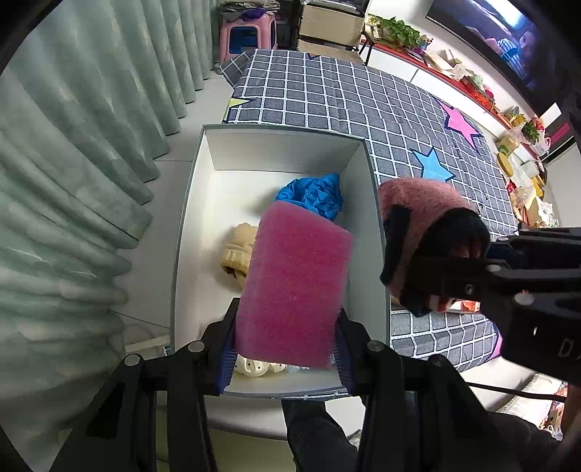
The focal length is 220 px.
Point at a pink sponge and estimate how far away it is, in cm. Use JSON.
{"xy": [296, 286], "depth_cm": 9.1}
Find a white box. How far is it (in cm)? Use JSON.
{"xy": [286, 152], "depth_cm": 28.3}
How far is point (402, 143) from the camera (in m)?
0.384
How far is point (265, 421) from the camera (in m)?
0.679
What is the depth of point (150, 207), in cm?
85.8
